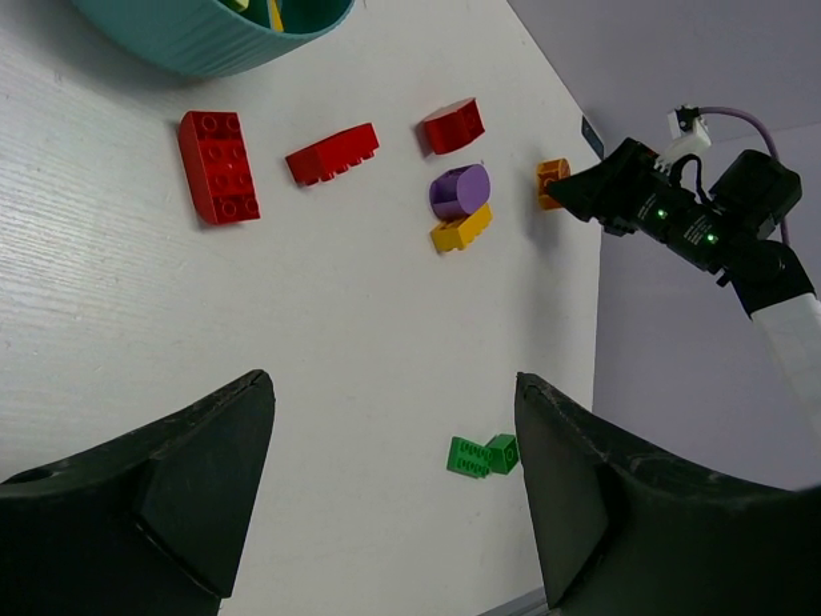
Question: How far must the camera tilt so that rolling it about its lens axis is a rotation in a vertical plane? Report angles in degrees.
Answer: 38°

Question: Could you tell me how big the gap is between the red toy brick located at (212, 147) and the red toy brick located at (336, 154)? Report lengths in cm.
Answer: 4.7 cm

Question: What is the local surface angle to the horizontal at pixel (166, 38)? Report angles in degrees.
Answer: 87°

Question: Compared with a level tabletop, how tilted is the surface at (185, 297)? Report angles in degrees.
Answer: 0°

